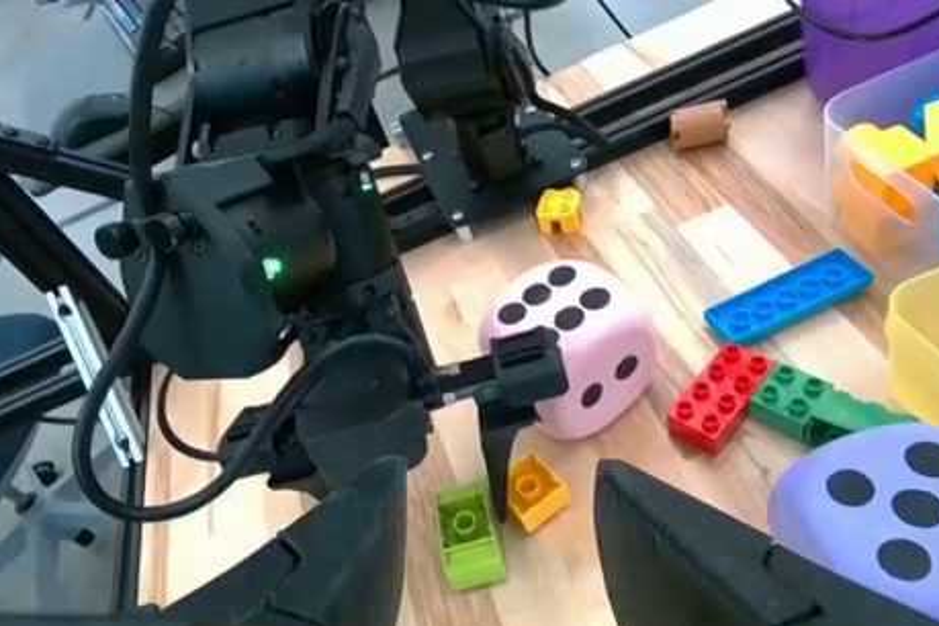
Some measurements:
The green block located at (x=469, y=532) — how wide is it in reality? 0.032 metres
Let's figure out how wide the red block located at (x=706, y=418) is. 0.034 metres
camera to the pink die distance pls 0.378 metres
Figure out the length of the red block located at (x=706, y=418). 0.067 metres
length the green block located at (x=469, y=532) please 0.058 metres
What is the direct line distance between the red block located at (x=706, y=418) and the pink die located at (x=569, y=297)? 0.103 metres
